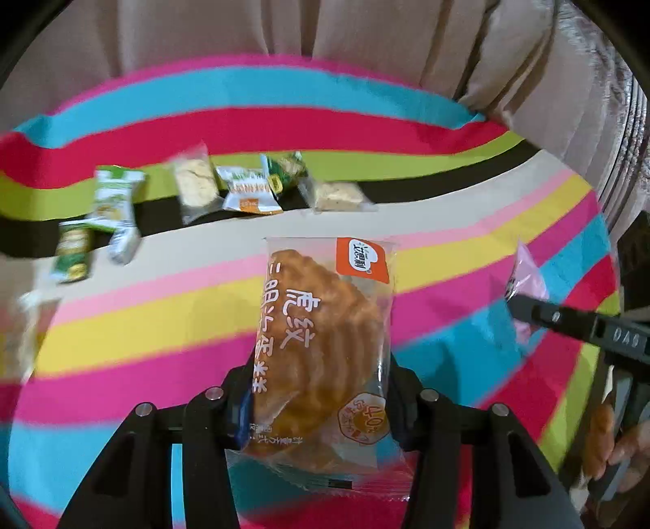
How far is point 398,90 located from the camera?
0.321 m

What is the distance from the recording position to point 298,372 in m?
0.092

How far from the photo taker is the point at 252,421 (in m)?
0.082

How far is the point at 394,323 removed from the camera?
6.56 inches

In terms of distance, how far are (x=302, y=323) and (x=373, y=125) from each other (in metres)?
0.346

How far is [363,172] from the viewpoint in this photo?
306 mm

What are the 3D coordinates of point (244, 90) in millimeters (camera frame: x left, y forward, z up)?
(97, 239, 241)

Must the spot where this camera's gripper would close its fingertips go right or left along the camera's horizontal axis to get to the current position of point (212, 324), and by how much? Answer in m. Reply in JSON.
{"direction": "left", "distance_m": 0.069}

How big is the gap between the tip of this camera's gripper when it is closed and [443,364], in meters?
0.086

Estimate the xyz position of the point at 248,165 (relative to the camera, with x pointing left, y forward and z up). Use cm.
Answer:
(8.4, 25.7, 13.2)

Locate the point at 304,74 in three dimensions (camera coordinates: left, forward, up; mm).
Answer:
(23, 262, 289)

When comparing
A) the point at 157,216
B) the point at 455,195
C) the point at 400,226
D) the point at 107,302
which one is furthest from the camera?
the point at 455,195

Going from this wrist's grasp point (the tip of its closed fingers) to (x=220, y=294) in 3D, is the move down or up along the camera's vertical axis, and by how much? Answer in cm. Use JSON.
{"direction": "up", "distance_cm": 2.6}

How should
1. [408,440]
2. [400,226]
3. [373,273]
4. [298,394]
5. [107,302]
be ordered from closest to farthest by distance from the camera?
[408,440] < [298,394] < [373,273] < [107,302] < [400,226]

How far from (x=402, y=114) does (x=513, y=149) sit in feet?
0.730

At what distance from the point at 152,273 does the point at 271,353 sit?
0.456 feet

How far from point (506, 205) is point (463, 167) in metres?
0.095

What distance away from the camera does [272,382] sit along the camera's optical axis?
89 millimetres

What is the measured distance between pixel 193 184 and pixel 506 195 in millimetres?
429

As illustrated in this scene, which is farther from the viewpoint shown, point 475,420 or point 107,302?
point 107,302

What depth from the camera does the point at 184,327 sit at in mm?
142

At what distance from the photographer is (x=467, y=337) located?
0.165 m

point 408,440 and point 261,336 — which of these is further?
point 261,336

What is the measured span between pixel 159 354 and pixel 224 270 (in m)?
0.078

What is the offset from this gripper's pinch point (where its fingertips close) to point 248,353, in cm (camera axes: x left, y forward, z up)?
(4.3, 0.8, -0.7)

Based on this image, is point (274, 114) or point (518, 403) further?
point (274, 114)

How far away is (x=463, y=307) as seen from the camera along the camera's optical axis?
0.185 metres
